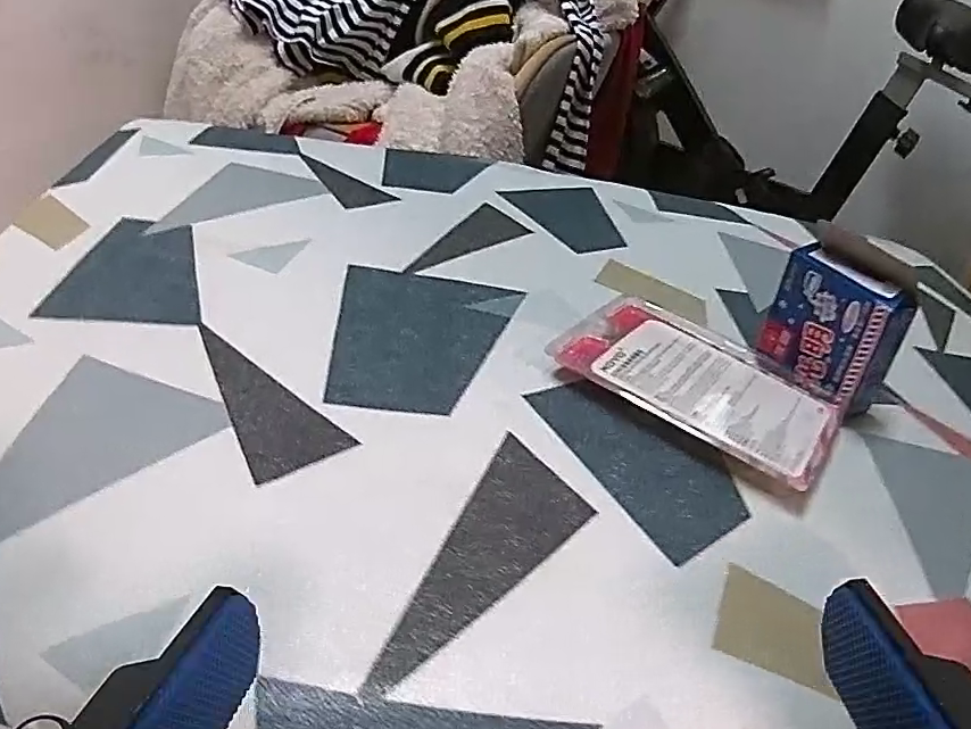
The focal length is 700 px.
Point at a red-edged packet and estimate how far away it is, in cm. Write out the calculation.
Location: (663, 363)
Edges: (585, 320), (829, 450)
Size in the image = √((829 - 585)² + (450 - 320)²) = 276 px
Real size ≈ 16.0 cm
Distance from the camera = focal length × real size / size in the image = 700 × 16.0 / 276 = 40.6 cm
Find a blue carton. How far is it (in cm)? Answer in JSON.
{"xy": [833, 326], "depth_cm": 39.7}
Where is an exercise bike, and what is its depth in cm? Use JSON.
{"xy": [960, 44], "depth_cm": 84.8}
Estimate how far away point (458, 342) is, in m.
0.397
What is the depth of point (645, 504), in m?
0.319
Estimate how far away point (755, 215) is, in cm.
71.6
